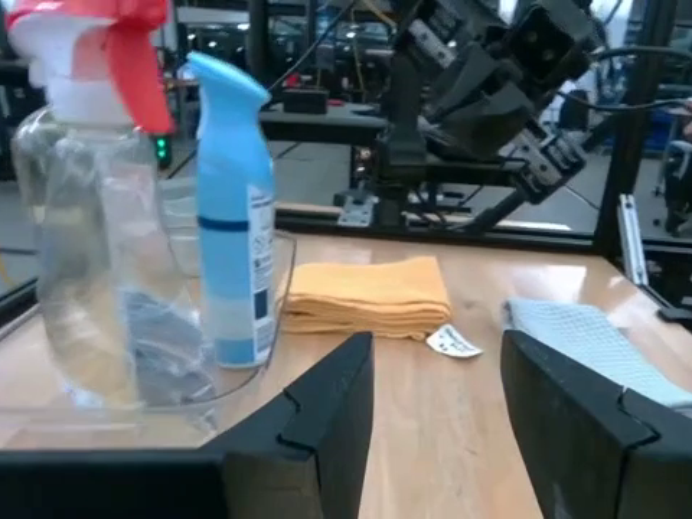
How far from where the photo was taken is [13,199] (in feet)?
11.787

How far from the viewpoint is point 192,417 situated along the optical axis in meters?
0.215

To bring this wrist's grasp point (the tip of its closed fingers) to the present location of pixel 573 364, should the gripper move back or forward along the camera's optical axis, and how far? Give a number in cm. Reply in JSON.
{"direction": "back", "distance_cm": 2.6}

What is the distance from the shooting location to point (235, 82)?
1.096 ft

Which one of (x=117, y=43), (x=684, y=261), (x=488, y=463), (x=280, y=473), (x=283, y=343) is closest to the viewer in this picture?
(x=280, y=473)

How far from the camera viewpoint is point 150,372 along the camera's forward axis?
231mm

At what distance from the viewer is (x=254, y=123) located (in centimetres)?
35.7

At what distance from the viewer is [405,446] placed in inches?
13.06

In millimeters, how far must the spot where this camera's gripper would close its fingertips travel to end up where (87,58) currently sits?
172

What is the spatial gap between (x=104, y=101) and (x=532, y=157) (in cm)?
28.8

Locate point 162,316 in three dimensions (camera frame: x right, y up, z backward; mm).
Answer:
(-87, -27, -232)

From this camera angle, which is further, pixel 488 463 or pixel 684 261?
pixel 684 261

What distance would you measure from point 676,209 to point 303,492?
4.286 m

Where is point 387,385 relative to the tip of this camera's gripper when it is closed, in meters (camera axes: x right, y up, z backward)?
(0.015, -0.088, -0.292)

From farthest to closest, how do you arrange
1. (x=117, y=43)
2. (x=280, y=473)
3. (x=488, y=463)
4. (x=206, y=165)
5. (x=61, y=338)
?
(x=206, y=165) → (x=488, y=463) → (x=61, y=338) → (x=117, y=43) → (x=280, y=473)

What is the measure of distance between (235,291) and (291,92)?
0.953 meters

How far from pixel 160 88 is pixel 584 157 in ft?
0.940

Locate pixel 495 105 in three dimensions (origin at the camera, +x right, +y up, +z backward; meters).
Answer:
(0.107, 0.110, -0.327)

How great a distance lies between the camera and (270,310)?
409mm

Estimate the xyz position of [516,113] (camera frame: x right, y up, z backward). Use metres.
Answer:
(0.124, 0.106, -0.328)

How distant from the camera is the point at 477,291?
1.907 ft

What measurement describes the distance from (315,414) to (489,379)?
37.6 cm

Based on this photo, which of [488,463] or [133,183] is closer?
[133,183]

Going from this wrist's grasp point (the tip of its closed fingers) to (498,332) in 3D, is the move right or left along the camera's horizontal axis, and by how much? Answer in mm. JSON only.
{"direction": "right", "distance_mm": 142}

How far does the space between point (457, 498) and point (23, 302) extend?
1.514ft

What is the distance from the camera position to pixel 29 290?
50.9 centimetres

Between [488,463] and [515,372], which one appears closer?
[515,372]
